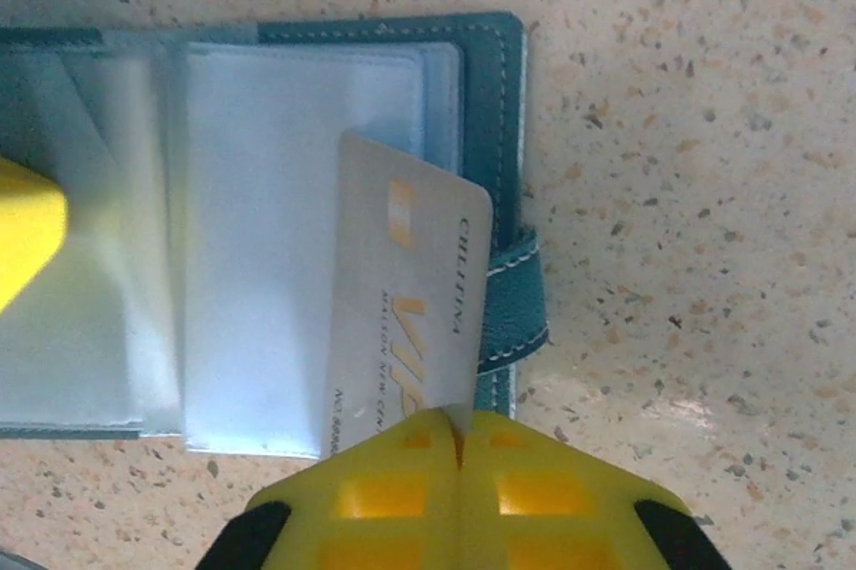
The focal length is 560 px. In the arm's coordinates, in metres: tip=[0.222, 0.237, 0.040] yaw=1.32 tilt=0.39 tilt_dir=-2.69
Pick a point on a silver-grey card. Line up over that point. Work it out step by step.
Silver-grey card: pixel (409, 301)
Going straight down, the gripper lands at: (494, 372)
Offset right in the picture ≈ -0.010 m
Offset up in the picture ≈ 0.022 m
Picture right, in the arm's axes = (cos(yaw), sin(yaw)) = (cos(1.32), sin(1.32)) = (0.248, 0.969)
Picture up, in the arm's axes = (-sin(yaw), cos(yaw)) = (-0.969, 0.248)
Move = offset right × picture right + offset up × picture up = -0.010 × (0.248, 0.969) + 0.022 × (-0.969, 0.248) = (-0.024, -0.004) m
New position = tip + move = (0.222, 0.237) + (-0.024, -0.004) = (0.198, 0.233) m
Distance to move = √((-0.024)² + (-0.004)²) = 0.024 m
Lined up before the move (within 0.02 m)? 0.024 ≥ 0.02, so no
